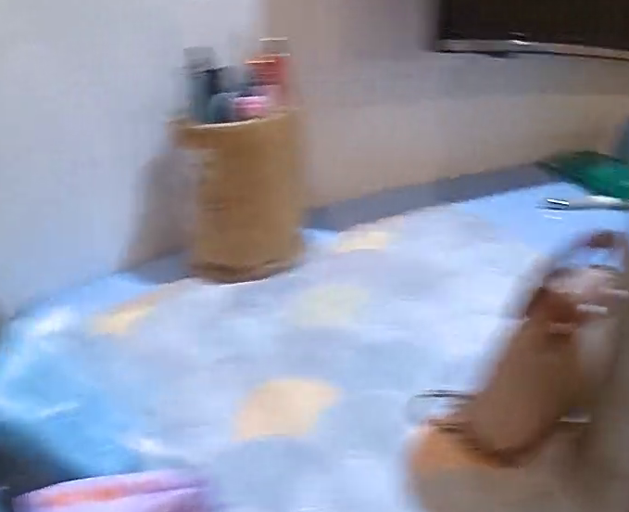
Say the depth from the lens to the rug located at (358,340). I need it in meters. About 0.343 m.
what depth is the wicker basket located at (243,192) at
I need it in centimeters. The depth is 38.5 cm.
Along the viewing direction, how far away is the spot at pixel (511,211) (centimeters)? The depth is 50.9 cm.
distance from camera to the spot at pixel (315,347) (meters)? It's about 0.340 m away.
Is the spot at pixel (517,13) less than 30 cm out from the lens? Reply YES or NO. NO
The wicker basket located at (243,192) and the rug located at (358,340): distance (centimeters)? Around 12.9 cm.
